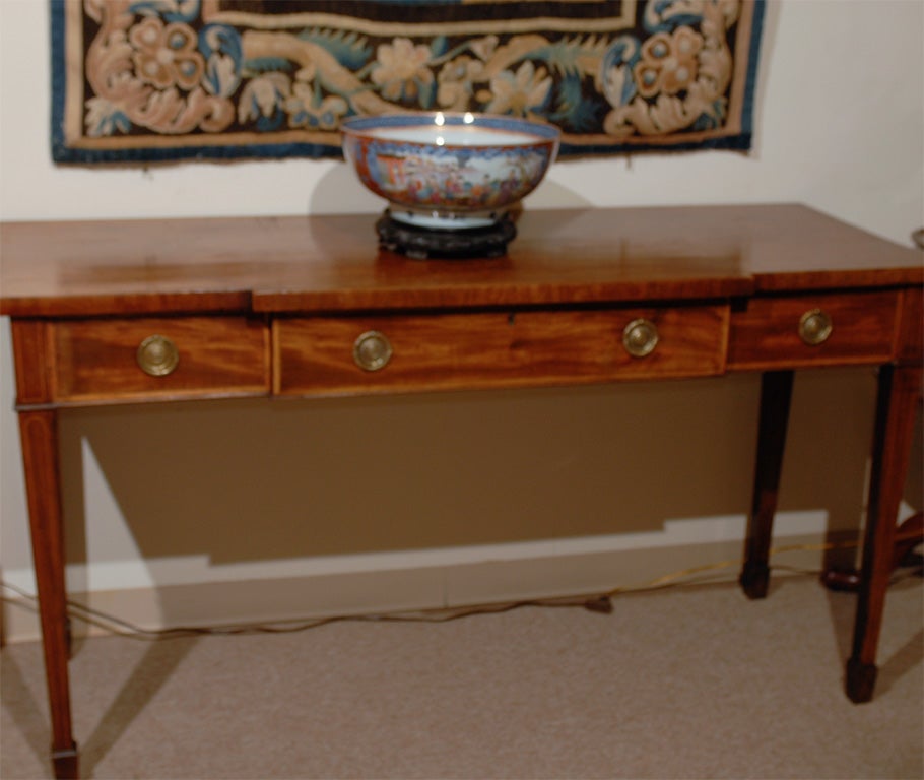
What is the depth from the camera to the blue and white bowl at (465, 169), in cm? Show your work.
Edges: (342, 147), (559, 147)
Real size across the view: about 29.2 cm
Apparent size = 559 - 342 = 217 px
Focal length: about 1190 px
Depth = focal length * real size / apparent size = 1190 * 29.2 / 217 = 160.1 cm
